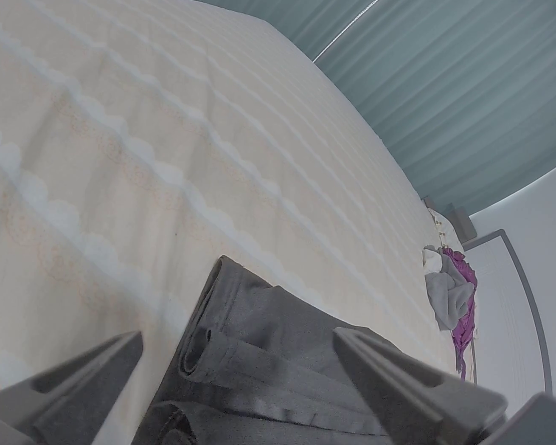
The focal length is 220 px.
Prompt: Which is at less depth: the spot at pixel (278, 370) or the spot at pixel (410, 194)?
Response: the spot at pixel (278, 370)

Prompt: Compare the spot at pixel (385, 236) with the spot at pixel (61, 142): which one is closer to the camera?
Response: the spot at pixel (61, 142)

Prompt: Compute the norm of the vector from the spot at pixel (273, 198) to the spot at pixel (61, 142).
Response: roughly 7.4 inches

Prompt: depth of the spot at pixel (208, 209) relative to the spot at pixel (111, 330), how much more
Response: roughly 3.0 inches

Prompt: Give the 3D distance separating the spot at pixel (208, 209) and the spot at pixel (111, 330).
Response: roughly 4.2 inches

